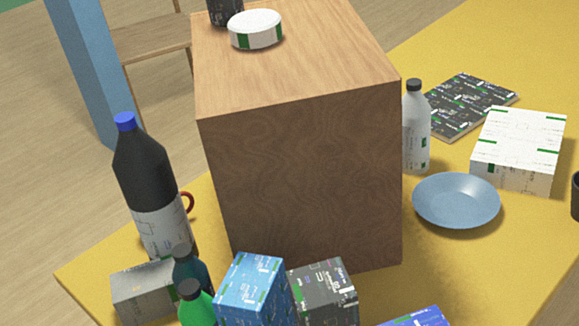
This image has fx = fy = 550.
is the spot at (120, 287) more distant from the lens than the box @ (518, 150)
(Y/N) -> N.
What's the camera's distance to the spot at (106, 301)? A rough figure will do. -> Approximately 966 mm.
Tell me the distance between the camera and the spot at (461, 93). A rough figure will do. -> Approximately 1322 mm.
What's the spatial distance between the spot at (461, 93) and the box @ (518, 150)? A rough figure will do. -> Approximately 300 mm.
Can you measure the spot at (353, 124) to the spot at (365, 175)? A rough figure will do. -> Approximately 94 mm.
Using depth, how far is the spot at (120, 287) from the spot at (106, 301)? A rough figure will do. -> Approximately 94 mm.
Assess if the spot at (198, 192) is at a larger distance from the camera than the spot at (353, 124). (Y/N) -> Y.
